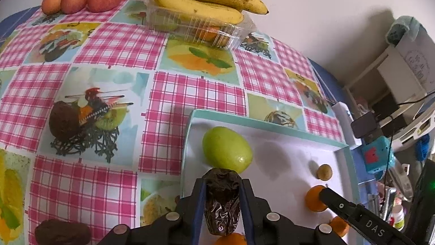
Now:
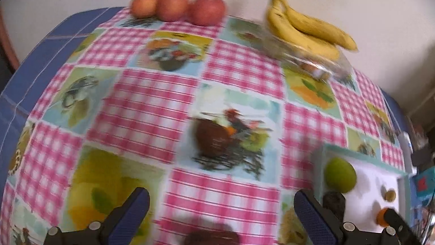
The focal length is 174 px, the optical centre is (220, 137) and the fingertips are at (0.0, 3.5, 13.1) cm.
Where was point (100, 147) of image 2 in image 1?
out of view
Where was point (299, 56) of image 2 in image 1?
[188, 23]
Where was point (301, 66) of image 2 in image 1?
[193, 35]
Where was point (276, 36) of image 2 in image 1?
[159, 7]
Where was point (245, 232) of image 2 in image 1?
[94, 224]
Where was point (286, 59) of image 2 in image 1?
[175, 30]
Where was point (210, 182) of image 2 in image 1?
[63, 168]
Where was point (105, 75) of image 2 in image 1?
[7, 76]
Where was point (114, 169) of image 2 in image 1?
[2, 163]
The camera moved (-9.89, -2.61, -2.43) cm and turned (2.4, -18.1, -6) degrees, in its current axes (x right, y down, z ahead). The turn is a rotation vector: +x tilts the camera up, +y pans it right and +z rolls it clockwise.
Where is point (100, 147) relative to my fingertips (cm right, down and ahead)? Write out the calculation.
Same point in image 1: out of view, so can't triangulate
Estimated depth ≈ 17.0 cm
Right of the camera ≈ -14.1 cm
Down from the camera ≈ 1.2 cm
From the fingertips = (right, down, depth) - fingertips = (-14.1, 1.2, 17.0) - (0.0, 3.5, 13.1) = (-14.1, -2.3, 3.9) cm
Between the fingers? no
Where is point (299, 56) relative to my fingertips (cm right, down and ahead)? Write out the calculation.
Same point in image 1: (188, 23)
Lens distortion: too large to triangulate
Estimated depth ≈ 24.6 cm
Right of the camera ≈ 13.3 cm
Down from the camera ≈ -13.5 cm
From the fingertips = (right, down, depth) - fingertips = (13.3, -13.5, 24.6) - (0.0, 3.5, 13.1) = (13.3, -17.0, 11.5) cm
Between the fingers? no
